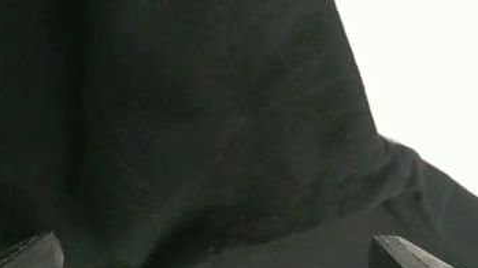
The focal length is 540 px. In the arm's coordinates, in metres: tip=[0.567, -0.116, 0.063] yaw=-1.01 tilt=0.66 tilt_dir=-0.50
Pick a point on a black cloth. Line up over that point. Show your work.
Black cloth: at (86, 44)
Spot straight below the gripper: (169, 201)
Offset right in the picture ≈ -0.018 m
Offset up in the picture ≈ 0.055 m
Picture right, in the arm's axes = (cos(yaw), sin(yaw)) = (cos(-1.01), sin(-1.01)) = (0.532, -0.847)
Picture up, in the arm's axes = (-sin(yaw), cos(yaw)) = (0.847, 0.532)
Move = offset right * picture right + offset up * picture up = -0.018 * (0.532, -0.847) + 0.055 * (0.847, 0.532) = (0.037, 0.045) m
Goal = tip + move = (0.567, -0.116) + (0.037, 0.045) = (0.604, -0.071) m
Distance to move = sqrt(0.037^2 + 0.045^2) = 0.058 m
Lined up already (within 0.02 m)? 0.058 >= 0.02, so no
